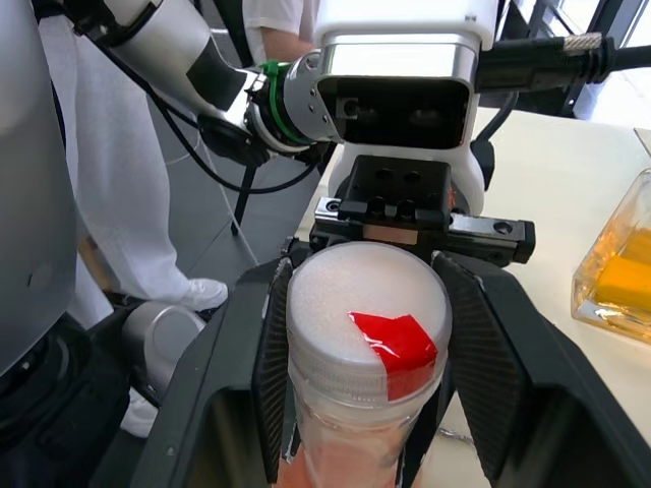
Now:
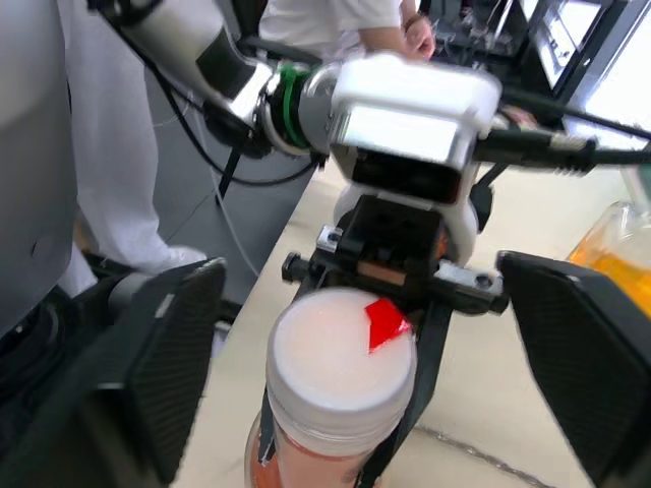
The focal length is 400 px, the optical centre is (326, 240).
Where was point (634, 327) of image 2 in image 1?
on the gripper
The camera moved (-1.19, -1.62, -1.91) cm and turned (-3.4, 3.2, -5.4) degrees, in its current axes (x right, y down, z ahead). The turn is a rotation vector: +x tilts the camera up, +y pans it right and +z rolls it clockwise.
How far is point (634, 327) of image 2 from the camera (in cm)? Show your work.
In image 1: it moves with the camera, so can't triangulate
Estimated depth ~ 6.3 cm
